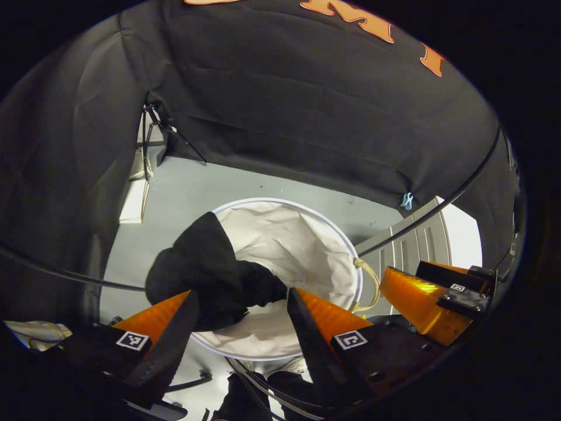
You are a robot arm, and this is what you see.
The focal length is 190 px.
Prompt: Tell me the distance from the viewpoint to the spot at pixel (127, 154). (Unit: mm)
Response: about 571 mm

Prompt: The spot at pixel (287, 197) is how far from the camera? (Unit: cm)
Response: about 96.5 cm

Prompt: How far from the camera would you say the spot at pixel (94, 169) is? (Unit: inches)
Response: about 16.4 in

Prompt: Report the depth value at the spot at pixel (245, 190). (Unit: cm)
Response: about 91.2 cm

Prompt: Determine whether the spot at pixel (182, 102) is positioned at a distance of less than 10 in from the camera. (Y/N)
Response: N

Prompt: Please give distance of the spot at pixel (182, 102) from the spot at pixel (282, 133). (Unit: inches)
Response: about 18.8 in

